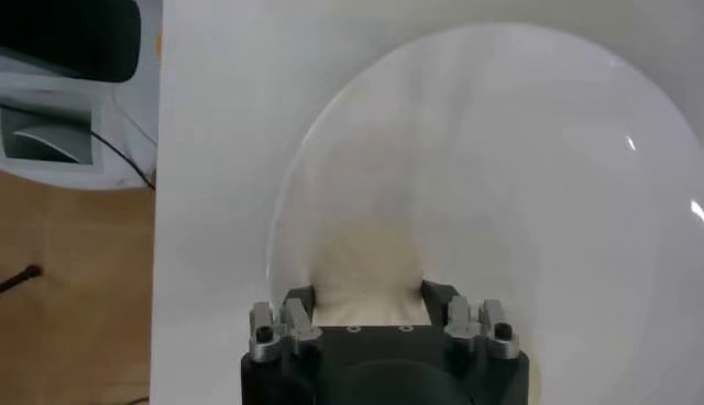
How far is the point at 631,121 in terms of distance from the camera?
243 millimetres

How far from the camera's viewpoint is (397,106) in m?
0.233

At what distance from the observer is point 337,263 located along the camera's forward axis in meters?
0.249

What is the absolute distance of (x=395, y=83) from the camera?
0.747 feet

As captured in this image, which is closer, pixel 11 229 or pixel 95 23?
pixel 95 23

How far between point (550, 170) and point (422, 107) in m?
0.102

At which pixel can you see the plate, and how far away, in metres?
(528, 165), 0.252 metres

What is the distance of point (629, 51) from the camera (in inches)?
10.31

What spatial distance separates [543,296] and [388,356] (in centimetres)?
16.4

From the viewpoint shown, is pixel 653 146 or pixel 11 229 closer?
pixel 653 146

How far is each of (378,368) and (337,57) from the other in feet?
0.651

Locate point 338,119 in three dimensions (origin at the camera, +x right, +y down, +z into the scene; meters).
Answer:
(-0.010, -0.056, 0.225)

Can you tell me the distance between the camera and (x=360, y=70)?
24.8 cm

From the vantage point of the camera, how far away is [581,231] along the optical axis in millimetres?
257

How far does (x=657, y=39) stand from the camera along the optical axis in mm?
263

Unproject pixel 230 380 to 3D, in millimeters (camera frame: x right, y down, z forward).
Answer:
(-84, 116, 244)

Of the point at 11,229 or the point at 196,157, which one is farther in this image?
the point at 11,229

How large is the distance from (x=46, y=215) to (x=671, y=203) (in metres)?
1.255
